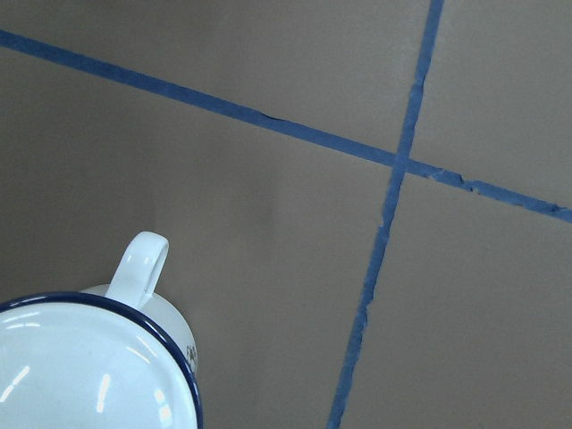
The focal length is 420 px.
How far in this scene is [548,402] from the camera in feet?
0.994

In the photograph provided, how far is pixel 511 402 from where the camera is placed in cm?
29.8

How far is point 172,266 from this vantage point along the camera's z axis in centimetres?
26.3

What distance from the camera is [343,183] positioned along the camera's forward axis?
284 millimetres

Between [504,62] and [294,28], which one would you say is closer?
[294,28]

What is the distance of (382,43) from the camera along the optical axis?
293mm

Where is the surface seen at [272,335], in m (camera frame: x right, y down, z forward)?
(-0.009, 0.077, 0.271)

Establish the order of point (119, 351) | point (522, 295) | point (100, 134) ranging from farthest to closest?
point (522, 295), point (100, 134), point (119, 351)

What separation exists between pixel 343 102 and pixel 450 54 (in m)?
0.089

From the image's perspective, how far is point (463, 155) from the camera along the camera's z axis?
30.0 cm

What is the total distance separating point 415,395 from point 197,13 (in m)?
0.295

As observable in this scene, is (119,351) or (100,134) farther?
(100,134)

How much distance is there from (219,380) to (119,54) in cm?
21.6

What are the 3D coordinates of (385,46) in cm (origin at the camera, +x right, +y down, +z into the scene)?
(7.0, -12.0, 29.3)

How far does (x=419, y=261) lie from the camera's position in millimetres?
290

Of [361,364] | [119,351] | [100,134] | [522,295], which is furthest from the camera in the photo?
[522,295]

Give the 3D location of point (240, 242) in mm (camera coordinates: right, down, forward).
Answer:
(-30, 17, 270)

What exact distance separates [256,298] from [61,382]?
5.35 inches

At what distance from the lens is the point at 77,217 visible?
0.835ft

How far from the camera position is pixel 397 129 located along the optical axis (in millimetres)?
292

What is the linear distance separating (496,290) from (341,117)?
6.55 inches

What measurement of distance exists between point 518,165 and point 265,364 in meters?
0.231

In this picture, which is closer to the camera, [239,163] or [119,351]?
[119,351]
